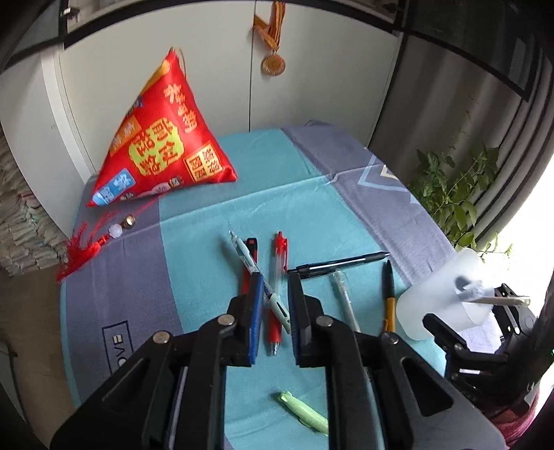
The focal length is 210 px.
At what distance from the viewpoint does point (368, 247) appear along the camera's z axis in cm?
25.3

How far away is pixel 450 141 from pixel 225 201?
74.9 centimetres

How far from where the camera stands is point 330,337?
0.07 metres

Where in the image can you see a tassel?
[86,245]

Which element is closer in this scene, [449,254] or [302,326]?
[302,326]

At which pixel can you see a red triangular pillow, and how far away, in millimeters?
(162, 138), 200 millimeters

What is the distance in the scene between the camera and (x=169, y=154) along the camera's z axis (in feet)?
0.70

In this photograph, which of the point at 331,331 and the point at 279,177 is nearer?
the point at 331,331

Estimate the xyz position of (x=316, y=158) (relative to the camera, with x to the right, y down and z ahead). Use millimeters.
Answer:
(67, -119, 356)

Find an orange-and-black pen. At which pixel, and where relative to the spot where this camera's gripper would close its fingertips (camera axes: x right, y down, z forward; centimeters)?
(389, 294), offset (12.7, 4.3, 7.9)

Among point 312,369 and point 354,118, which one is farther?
point 354,118

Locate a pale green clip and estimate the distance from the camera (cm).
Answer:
(279,311), 18.5 cm

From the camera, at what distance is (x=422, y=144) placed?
24.48 inches

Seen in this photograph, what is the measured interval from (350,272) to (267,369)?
0.14 meters

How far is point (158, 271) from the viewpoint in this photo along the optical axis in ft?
0.68

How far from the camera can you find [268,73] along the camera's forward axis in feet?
1.53

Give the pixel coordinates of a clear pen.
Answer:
(344, 301)

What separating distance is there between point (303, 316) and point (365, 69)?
0.78 m

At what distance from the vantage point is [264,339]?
17.9cm

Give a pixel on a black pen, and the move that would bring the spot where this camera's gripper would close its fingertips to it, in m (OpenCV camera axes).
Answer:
(341,263), offset (0.071, 0.007, 0.096)

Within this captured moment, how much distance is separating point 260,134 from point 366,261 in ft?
1.01

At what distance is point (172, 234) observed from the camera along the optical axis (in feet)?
0.78

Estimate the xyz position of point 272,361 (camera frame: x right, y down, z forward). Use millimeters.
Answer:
(-5, 124, 167)
